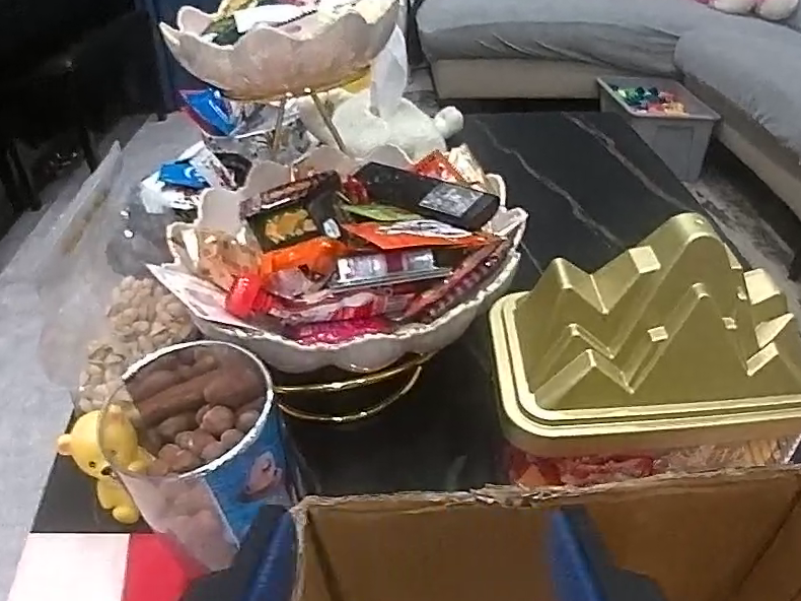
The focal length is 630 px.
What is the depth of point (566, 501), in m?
0.240
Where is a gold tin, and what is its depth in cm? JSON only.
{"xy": [662, 350], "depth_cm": 31.9}
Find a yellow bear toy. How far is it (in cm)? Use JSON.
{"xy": [76, 447], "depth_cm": 37.4}
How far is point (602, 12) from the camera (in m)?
1.576
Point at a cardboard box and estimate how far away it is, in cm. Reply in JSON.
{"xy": [746, 551], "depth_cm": 27.8}
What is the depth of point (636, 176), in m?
0.772
